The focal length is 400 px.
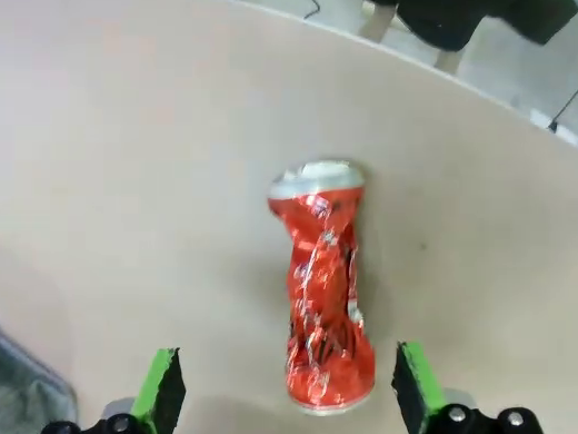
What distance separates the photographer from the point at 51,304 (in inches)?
10.45

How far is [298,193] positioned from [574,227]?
17.6cm

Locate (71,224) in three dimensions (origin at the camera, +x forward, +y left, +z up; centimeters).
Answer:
(25.3, 15.3, -0.4)

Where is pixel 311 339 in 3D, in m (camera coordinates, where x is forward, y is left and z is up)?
(0.190, -0.011, -0.060)

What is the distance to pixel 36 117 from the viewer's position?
246 mm

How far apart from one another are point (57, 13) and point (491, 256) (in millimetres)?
339

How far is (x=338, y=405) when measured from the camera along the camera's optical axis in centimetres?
18.9

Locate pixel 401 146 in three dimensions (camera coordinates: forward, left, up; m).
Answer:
(0.215, -0.063, 0.040)

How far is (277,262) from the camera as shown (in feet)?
0.770

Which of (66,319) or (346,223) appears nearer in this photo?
(346,223)

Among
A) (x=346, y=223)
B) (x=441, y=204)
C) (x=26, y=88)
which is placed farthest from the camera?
(x=26, y=88)

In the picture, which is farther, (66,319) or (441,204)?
(66,319)

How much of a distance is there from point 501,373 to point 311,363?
5.38 inches

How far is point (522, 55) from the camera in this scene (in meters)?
0.869

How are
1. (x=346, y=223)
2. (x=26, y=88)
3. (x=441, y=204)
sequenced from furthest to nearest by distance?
(x=26, y=88), (x=441, y=204), (x=346, y=223)

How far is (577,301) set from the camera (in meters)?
0.209

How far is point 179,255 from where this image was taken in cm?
24.3

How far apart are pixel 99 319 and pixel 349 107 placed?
8.75 inches

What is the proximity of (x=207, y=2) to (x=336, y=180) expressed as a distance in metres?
0.141

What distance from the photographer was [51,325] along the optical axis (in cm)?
26.9

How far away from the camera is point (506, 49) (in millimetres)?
876

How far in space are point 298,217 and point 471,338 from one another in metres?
0.140
